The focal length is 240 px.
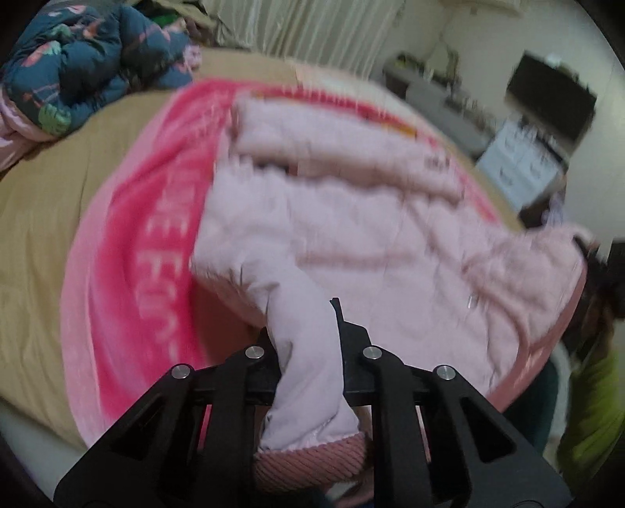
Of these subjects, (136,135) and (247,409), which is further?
(136,135)

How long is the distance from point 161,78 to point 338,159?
0.67 metres

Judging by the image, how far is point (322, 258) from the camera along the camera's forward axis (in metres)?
0.23

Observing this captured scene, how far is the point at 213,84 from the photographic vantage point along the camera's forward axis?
0.52m

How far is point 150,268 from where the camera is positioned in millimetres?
193

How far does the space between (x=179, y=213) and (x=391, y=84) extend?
3.20 meters

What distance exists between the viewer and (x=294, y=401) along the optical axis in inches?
2.30

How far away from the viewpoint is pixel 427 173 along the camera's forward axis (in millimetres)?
390

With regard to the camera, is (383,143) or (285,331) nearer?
(285,331)

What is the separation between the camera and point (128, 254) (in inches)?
7.44

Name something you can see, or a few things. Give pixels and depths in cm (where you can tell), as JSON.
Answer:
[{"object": "pink blanket", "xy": [129, 253], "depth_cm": 19.0}, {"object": "tan bed", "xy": [39, 234]}, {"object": "ribbed cuff", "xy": [312, 460]}, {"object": "pale pink jacket", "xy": [350, 234], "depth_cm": 26.7}]

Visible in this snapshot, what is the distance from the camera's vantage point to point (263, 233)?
222 mm

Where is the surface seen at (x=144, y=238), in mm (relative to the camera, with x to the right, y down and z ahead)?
(-178, -11, 210)

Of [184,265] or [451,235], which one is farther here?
[451,235]

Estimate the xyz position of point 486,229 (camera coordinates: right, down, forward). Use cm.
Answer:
(37.8, -4.2, 42.0)

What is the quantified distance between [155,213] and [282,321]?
0.804 ft

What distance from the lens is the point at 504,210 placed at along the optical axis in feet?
2.18

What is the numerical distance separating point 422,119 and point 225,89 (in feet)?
3.49
